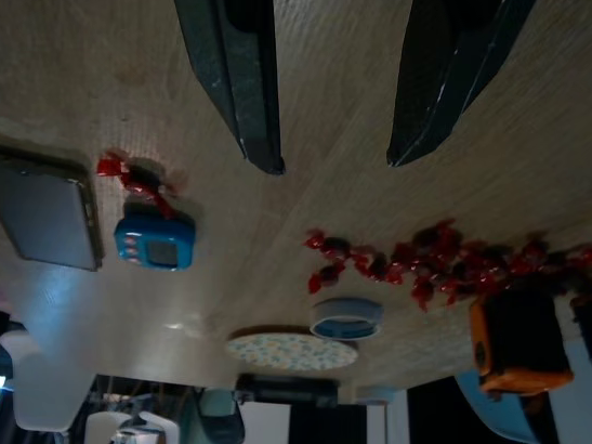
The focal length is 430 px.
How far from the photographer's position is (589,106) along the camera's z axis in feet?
0.73

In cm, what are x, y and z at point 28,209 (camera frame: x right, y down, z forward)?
(-20.2, -0.9, 33.1)

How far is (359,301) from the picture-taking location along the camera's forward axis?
46.3 centimetres

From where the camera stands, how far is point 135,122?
25.5cm

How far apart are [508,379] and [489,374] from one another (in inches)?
0.79

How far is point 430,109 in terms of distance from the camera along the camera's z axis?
8.1cm

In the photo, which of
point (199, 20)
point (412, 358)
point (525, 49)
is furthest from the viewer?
point (412, 358)

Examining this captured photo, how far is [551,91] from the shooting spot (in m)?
0.22

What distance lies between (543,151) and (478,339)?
22.8cm

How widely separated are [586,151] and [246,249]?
256 millimetres

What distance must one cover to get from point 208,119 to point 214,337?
437 mm

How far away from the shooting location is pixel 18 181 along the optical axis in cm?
29.9

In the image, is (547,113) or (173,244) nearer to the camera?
(547,113)

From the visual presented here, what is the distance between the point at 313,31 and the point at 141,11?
0.08 meters

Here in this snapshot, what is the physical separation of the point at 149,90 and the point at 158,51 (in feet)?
0.09

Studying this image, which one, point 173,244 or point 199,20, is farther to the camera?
point 173,244

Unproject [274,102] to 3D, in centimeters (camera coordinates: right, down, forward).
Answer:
(-0.4, -2.2, 8.2)

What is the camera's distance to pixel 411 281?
16.23 inches

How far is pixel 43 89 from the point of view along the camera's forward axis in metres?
0.24

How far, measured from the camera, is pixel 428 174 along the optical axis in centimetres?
27.8

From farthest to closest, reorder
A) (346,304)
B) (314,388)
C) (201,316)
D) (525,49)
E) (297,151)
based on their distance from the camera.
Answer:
1. (314,388)
2. (201,316)
3. (346,304)
4. (297,151)
5. (525,49)

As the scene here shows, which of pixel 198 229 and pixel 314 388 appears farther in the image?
pixel 314 388

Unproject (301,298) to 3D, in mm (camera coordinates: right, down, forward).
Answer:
(6, 83, 471)
